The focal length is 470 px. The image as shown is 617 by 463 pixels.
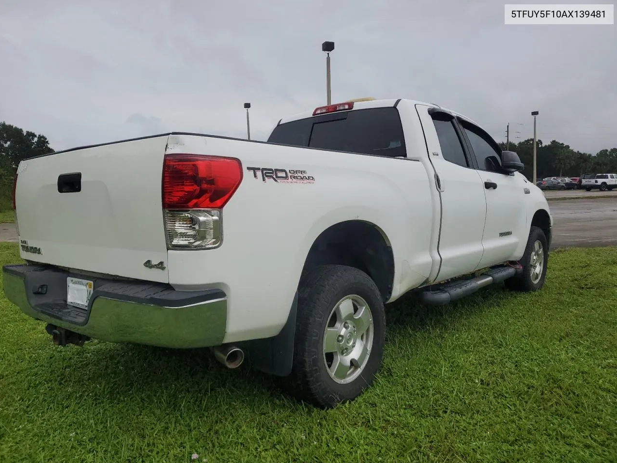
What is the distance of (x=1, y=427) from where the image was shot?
8.30 feet

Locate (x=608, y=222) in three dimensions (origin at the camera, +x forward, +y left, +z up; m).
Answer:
(13.76, -8.70, 0.28)

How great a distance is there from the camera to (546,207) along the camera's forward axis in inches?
215

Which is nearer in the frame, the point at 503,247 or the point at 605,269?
the point at 503,247

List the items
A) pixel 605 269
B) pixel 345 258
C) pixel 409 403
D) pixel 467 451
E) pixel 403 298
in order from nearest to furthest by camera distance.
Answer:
pixel 467 451 → pixel 409 403 → pixel 345 258 → pixel 403 298 → pixel 605 269

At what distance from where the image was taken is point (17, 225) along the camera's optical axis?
3.06m

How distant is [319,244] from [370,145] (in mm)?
1230

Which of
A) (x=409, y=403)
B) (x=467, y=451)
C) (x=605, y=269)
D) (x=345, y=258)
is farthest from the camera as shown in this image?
(x=605, y=269)

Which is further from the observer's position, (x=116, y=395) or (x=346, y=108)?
(x=346, y=108)

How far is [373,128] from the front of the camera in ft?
12.3

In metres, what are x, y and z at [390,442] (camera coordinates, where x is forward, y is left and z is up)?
(2.33, -0.40, -1.04)

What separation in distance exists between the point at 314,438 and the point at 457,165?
250 centimetres

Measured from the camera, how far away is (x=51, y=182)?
2632 mm

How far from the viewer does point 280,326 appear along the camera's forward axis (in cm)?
234

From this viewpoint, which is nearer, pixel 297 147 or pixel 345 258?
pixel 297 147

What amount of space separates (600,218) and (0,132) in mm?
72471

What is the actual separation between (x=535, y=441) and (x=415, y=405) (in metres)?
0.62

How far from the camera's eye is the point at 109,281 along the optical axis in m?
2.36

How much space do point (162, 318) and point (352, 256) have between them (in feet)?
5.14

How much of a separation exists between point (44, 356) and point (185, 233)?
7.48 feet

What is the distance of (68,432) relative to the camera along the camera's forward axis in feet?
8.16

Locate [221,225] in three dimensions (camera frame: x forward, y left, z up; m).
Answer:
(2.03, 0.38, 0.02)

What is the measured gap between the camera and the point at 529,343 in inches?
141
